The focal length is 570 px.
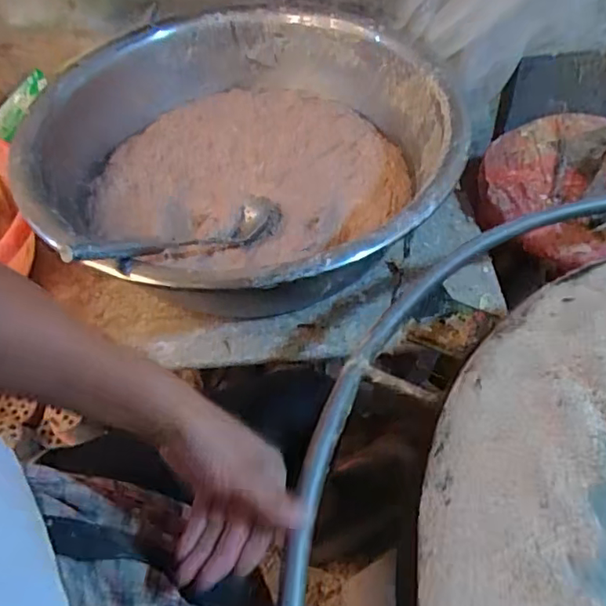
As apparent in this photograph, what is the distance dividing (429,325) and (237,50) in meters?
0.614

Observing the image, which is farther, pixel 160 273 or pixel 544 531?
pixel 160 273

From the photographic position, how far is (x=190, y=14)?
39.87 inches

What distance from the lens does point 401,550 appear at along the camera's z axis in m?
1.054

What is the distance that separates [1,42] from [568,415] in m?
1.127

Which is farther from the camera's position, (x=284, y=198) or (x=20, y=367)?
(x=284, y=198)

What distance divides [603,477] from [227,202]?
2.120ft

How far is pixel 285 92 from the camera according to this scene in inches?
40.57

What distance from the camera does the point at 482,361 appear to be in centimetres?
48.3

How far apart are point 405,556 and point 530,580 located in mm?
724

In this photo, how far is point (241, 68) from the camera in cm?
103.3

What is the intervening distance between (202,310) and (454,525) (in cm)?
48.2

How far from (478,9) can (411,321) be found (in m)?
0.489

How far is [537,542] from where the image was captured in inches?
15.54

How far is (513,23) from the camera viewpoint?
84.8 cm

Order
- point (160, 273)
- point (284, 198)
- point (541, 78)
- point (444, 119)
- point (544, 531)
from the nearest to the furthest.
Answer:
point (544, 531)
point (160, 273)
point (444, 119)
point (284, 198)
point (541, 78)

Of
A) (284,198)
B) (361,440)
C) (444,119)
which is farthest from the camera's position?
(361,440)

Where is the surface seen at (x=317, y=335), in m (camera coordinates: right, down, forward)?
(0.019, 0.043, 0.766)

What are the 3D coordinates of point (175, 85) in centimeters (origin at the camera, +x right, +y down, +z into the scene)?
(-23.2, -39.6, 103.1)

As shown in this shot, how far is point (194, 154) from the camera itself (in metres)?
0.943

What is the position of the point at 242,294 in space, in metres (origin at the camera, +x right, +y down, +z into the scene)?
(-0.083, -0.012, 0.794)

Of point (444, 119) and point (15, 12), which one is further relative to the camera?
point (15, 12)

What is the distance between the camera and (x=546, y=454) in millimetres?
433
